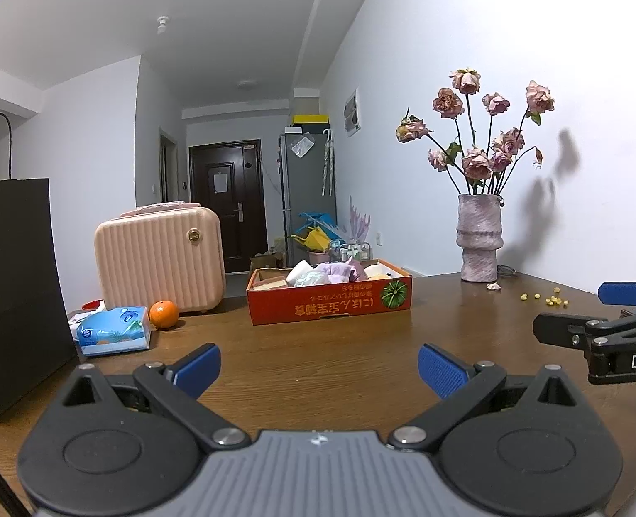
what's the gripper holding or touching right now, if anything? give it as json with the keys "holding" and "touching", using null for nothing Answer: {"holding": null, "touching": null}
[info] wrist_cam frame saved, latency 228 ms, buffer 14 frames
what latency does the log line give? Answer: the latency is 228 ms.
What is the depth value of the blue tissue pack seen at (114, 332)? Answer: about 44.0cm
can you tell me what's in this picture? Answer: a black gripper with blue pads is over a brown wooden table that has a pink ribbed case, an orange, a blue pack, a red cardboard box of odds and ends and a vase of dried-looking pink flowers on it, with a dark door and a fridge-like grey cabinet behind.
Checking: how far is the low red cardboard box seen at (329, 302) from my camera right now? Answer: about 59.2cm
